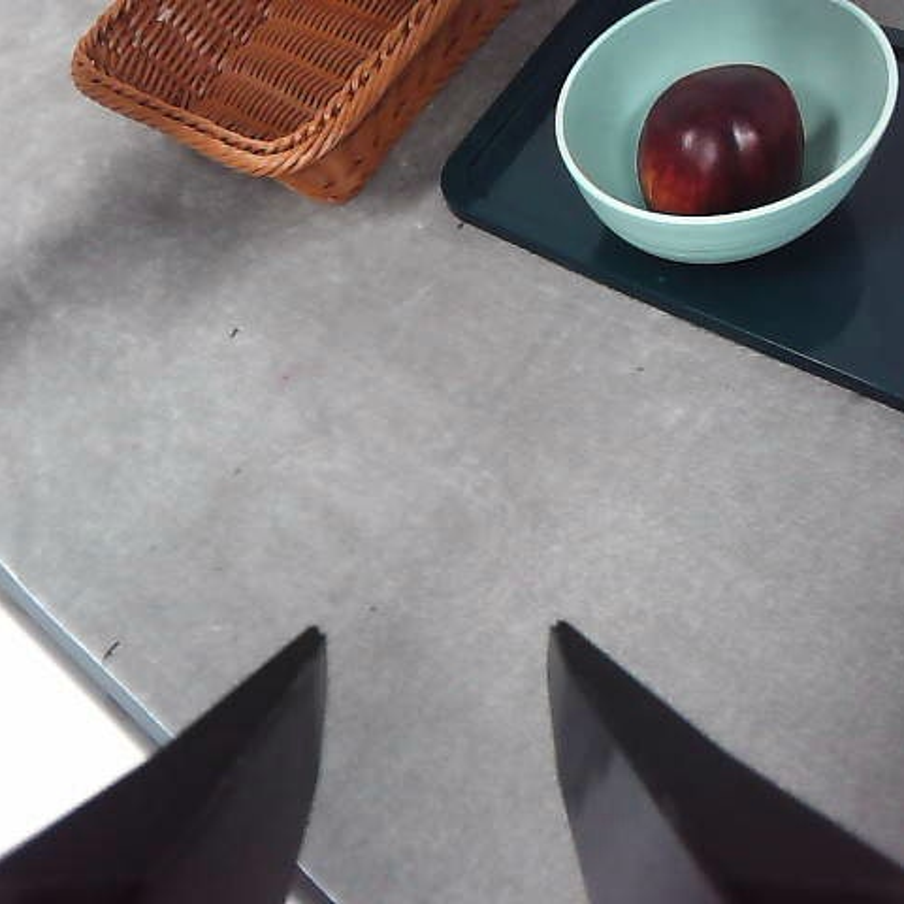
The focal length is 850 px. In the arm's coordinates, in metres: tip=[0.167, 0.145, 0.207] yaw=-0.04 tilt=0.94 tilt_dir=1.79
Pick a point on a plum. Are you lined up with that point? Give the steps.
Plum: pixel (720, 142)
Going straight down, the gripper lands at: (624, 814)
Offset right in the image ≈ 0.066 m
Offset up in the image ≈ 0.216 m
Image right, in the arm's axes = (cos(yaw), sin(yaw)) = (cos(-0.04), sin(-0.04)) = (0.999, -0.040)
Image up, in the arm's axes = (-sin(yaw), cos(yaw)) = (0.040, 0.999)
Move = offset right · image right + offset up · image up = 0.066 · (0.999, -0.040) + 0.216 · (0.040, 0.999) = (0.075, 0.213) m
Goal = tip + move = (0.167, 0.145) + (0.075, 0.213) = (0.242, 0.358) m
Distance to move = √(0.075² + 0.213²) = 0.226 m
Lined up (within 0.02 m)? 0.226 ≥ 0.02, so no
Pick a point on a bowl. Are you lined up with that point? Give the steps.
Bowl: pixel (699, 228)
Going straight down, the gripper lands at: (624, 814)
Offset right in the image ≈ 0.054 m
Offset up in the image ≈ 0.179 m
Image right, in the arm's axes = (cos(yaw), sin(yaw)) = (cos(-0.04), sin(-0.04)) = (0.999, -0.040)
Image up, in the arm's axes = (-sin(yaw), cos(yaw)) = (0.040, 0.999)
Move = offset right · image right + offset up · image up = 0.054 · (0.999, -0.040) + 0.179 · (0.040, 0.999) = (0.061, 0.177) m
Goal = tip + move = (0.167, 0.145) + (0.061, 0.177) = (0.228, 0.322) m
Distance to move = √(0.061² + 0.177²) = 0.187 m
Lined up (within 0.02 m)? 0.187 ≥ 0.02, so no
